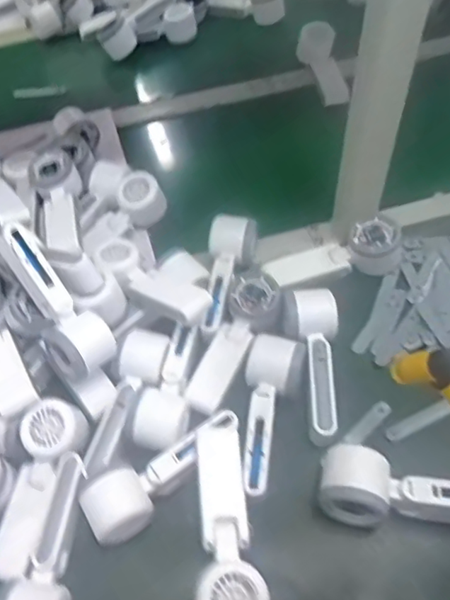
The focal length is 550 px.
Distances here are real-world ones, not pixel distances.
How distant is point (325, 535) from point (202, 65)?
3.277 feet

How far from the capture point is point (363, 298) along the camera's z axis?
662 millimetres

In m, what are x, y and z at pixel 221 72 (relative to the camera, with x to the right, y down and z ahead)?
(-0.011, -0.502, 1.209)

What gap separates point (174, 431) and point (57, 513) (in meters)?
0.132

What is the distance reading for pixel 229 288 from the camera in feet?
2.069

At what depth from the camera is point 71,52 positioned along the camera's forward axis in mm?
1051

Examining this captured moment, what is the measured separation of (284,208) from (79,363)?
865 millimetres

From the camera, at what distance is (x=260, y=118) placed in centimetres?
122.9

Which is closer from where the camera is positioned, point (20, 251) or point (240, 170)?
point (20, 251)

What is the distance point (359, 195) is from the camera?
25.57 inches

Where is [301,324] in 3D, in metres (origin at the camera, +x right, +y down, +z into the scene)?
(0.079, 0.026, 0.600)

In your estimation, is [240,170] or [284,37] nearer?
[284,37]

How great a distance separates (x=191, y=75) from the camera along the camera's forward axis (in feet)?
3.950

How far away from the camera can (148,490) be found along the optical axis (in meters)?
0.513

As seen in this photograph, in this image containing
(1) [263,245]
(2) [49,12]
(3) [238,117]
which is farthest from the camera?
(3) [238,117]

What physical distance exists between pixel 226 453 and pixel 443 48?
3.069ft

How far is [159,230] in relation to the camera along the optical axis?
4.680ft

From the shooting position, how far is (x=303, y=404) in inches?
22.81

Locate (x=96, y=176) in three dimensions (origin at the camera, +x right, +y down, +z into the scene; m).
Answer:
(-0.170, -0.164, 0.712)

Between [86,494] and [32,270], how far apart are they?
21.8 centimetres

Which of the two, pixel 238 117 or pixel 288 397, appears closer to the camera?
pixel 288 397

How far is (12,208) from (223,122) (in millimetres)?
737

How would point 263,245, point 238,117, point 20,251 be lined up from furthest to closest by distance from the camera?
point 238,117 → point 263,245 → point 20,251
